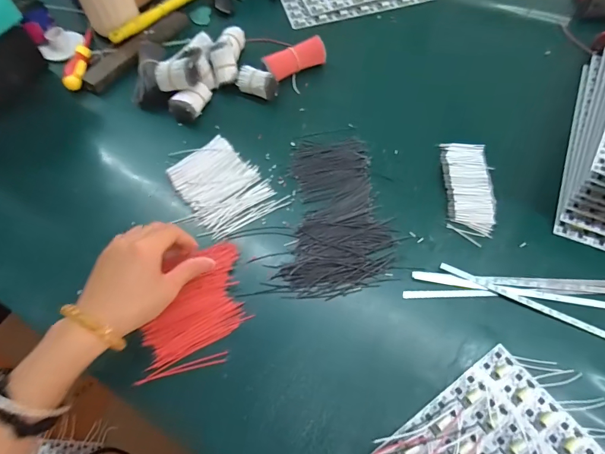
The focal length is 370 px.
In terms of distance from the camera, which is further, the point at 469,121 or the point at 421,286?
the point at 469,121

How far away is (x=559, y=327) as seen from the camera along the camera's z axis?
0.333 metres

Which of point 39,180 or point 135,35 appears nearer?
point 39,180

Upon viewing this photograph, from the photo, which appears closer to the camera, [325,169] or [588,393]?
[588,393]

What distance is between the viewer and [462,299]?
0.356 metres

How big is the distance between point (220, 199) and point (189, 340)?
0.159 metres

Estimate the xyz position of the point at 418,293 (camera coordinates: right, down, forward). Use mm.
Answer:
(113, 65, 361)

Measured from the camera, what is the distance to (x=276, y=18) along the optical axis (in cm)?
60.0

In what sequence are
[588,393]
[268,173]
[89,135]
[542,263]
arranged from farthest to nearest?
[89,135], [268,173], [542,263], [588,393]

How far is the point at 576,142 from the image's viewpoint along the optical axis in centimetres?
44.8

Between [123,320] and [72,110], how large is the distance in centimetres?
36.1

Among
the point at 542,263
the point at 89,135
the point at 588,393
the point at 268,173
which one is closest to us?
the point at 588,393

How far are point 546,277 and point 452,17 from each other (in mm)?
434

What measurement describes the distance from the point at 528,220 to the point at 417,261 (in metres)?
0.134

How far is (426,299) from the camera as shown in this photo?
1.179ft

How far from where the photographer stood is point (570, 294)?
35.2 centimetres

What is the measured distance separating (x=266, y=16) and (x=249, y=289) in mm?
468

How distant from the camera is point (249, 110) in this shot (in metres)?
0.497

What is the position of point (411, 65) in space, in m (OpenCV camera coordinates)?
(0.155, -0.230, 0.526)

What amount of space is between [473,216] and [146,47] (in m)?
0.479

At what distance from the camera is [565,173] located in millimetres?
428

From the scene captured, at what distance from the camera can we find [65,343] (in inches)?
10.90

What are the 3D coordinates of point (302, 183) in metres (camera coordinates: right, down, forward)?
(0.000, -0.051, 0.431)
